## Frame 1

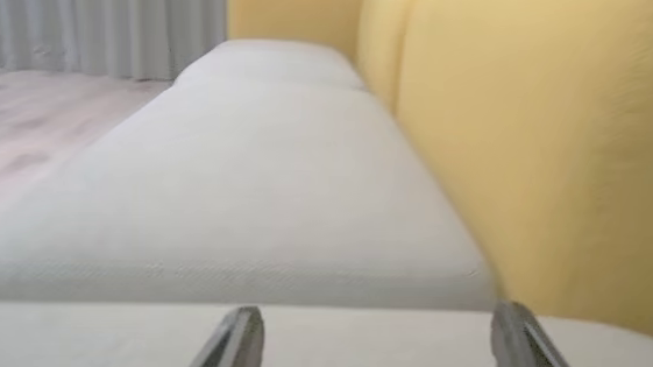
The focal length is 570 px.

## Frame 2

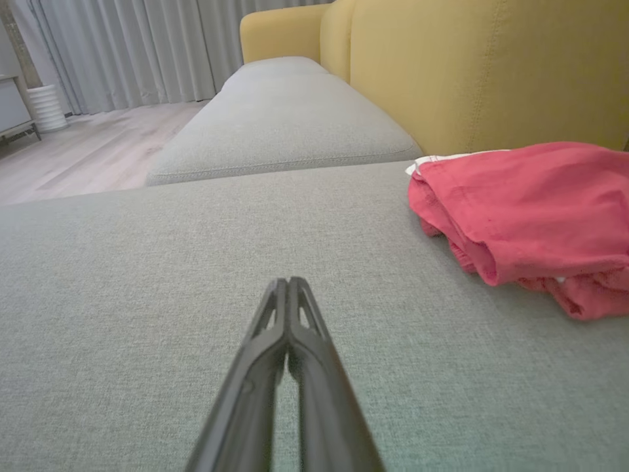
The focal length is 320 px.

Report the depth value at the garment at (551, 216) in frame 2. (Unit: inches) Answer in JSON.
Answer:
{"answer_in": 8.2}
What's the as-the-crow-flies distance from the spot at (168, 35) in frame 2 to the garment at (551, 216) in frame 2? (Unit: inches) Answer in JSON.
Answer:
{"answer_in": 153.1}
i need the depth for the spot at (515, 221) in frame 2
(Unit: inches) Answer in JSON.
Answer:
{"answer_in": 8.2}
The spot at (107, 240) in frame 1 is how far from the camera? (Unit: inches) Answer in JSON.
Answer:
{"answer_in": 23.0}
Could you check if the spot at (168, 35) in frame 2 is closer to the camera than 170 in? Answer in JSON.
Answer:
{"answer": true}
